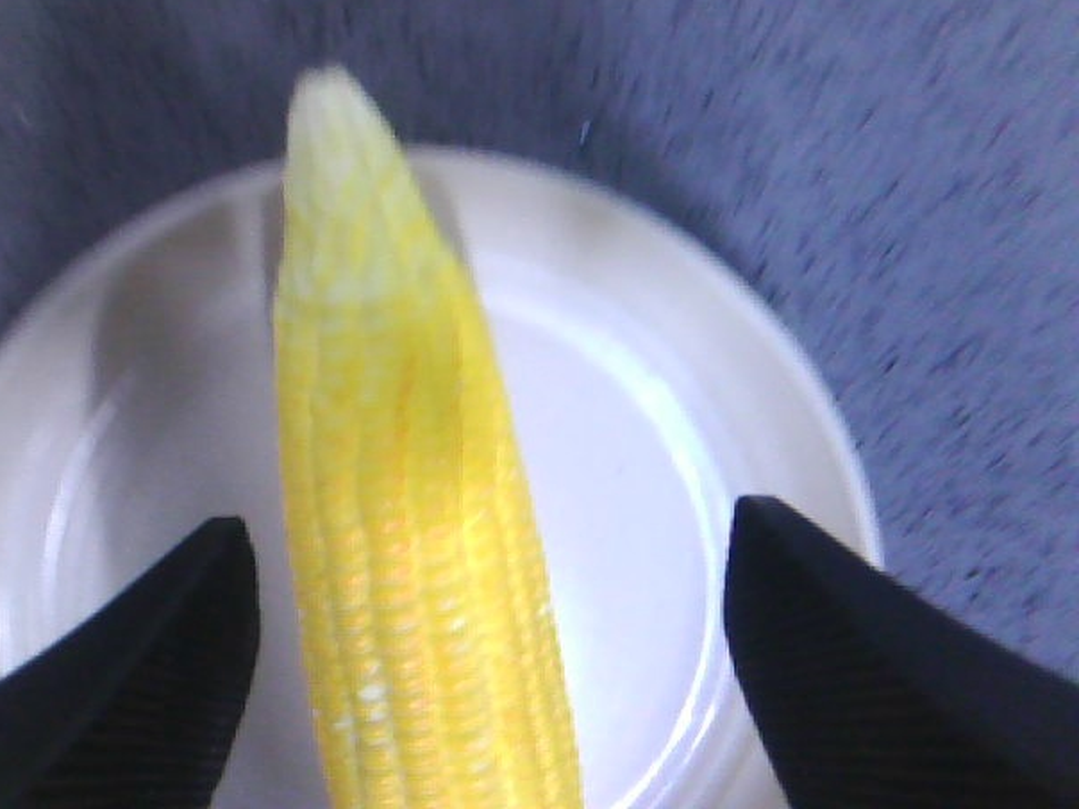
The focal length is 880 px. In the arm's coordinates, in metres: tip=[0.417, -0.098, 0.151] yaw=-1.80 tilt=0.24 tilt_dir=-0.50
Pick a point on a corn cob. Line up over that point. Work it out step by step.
Corn cob: at (433, 667)
Going straight down, the gripper lands at: (476, 511)
Error right in the image ≈ -0.006 m
Error up in the image ≈ -0.025 m
Image right, in the arm's axes = (cos(yaw), sin(yaw)) = (cos(-1.80), sin(-1.80)) = (-0.227, -0.974)
Image up, in the arm's axes = (-sin(yaw), cos(yaw)) = (0.974, -0.227)
Move = error right × image right + error up × image up = -0.006 × (-0.227, -0.974) + (-0.025) × (0.974, -0.227) = (-0.023, 0.012) m
Target = tip + move = (0.417, -0.098) + (-0.023, 0.012) = (0.394, -0.086) m
Length of the move = √((-0.023)² + 0.012²) = 0.026 m
Lined up before the move (within 0.02 m)? 0.026 ≥ 0.02, so no
